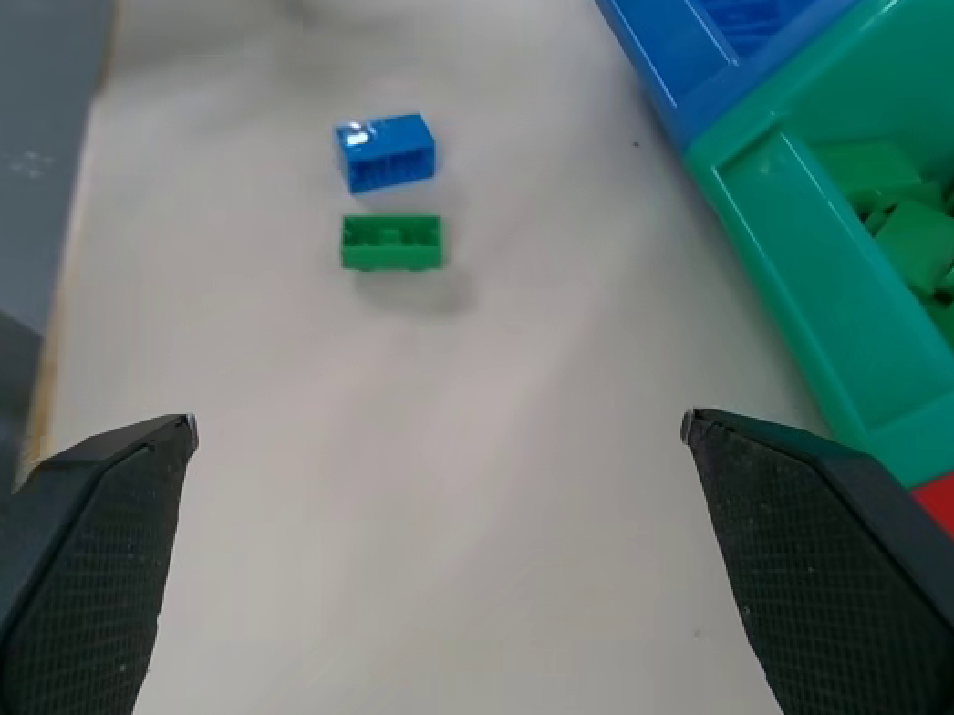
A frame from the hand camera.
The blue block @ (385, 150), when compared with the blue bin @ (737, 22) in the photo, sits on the left.
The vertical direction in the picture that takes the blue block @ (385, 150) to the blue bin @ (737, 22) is up.
